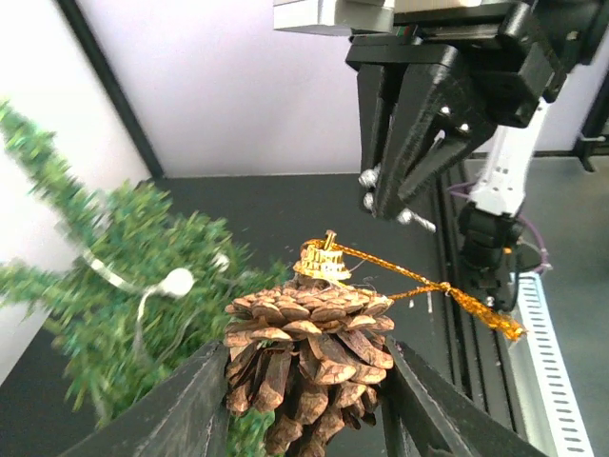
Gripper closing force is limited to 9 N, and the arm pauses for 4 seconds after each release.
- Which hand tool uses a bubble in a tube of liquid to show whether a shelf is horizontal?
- A spirit level
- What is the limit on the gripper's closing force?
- 9 N
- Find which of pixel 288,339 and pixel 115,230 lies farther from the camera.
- Pixel 115,230.
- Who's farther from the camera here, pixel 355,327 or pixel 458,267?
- Pixel 458,267.
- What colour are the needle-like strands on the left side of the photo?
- Green
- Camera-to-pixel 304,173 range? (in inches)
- 38.2 in.
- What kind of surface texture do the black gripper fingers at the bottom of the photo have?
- They have a ridged texture with raised lines.
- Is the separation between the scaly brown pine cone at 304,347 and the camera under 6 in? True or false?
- True.
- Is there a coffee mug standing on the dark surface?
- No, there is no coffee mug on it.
